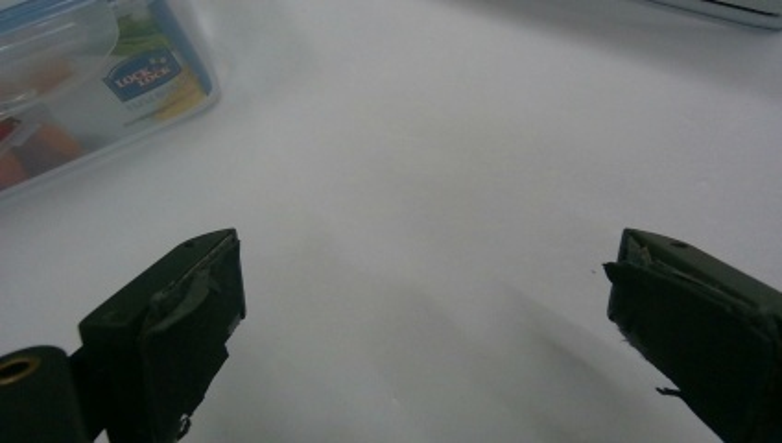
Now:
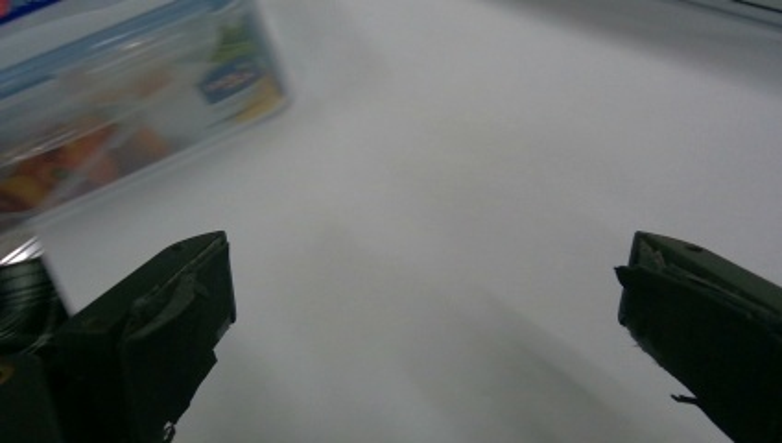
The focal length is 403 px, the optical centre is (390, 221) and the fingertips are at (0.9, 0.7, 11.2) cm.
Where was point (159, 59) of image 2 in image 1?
[51, 51]
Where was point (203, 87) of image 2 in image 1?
[114, 82]
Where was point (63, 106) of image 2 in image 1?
out of view
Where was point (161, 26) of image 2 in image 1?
[47, 15]
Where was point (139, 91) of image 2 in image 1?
[36, 84]
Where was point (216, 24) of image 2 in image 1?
[116, 15]
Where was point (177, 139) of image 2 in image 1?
[91, 137]
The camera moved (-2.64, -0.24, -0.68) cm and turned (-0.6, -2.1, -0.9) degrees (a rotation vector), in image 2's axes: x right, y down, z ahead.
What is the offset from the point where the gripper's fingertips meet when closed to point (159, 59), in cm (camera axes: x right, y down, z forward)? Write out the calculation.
Match in image 1: (51, 51)
Lens distortion: small
Corrected for the turn = (51, 51) rotated by (0.6, 2.1, 0.9) degrees = (77, 46)
Parallax in x = 77 - 159 = -82 px
Pixels from centre = 77 - 390 = -313 px
Depth = (focal length * move right - pixels from centre * move ahead) / parallax = (403 * (-2.64) - (-313) * (-0.68)) / (-82) = (-1063.92 - 212.84) / (-82) = -1276.76 / (-82) = 15.6 cm
Right of the camera = (x - centre x) * depth / focal length = (159 - 390) * 15.6 / 403 = -8.9 cm
Down from the camera = (y - centre y) * depth / focal length = (59 - 221) * 15.6 / 403 = -6.3 cm
Offset = (right, down, depth) - fingertips = (-8.9, -6.3, 15.6) - (0.9, 0.7, 11.2) = (-9.8, -7.0, 4.4) cm
Between the fingers? no
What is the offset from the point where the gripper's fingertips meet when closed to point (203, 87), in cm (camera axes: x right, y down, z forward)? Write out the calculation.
Match in image 1: (114, 82)
Lens distortion: small
Corrected for the turn = (114, 82) rotated by (0.6, 2.1, 0.9) degrees = (136, 77)
Parallax in x = 136 - 203 = -67 px
Pixels from centre = 136 - 390 = -254 px
Depth = (focal length * move right - pixels from centre * move ahead) / parallax = (403 * (-2.64) - (-254) * (-0.68)) / (-67) = (-1063.92 - 172.72) / (-67) = -1236.64 / (-67) = 18.5 cm
Right of the camera = (x - centre x) * depth / focal length = (203 - 390) * 18.5 / 403 = -8.6 cm
Down from the camera = (y - centre y) * depth / focal length = (87 - 221) * 18.5 / 403 = -6.2 cm
Offset = (right, down, depth) - fingertips = (-8.6, -6.2, 18.5) - (0.9, 0.7, 11.2) = (-9.5, -6.9, 7.3) cm
Between the fingers? no
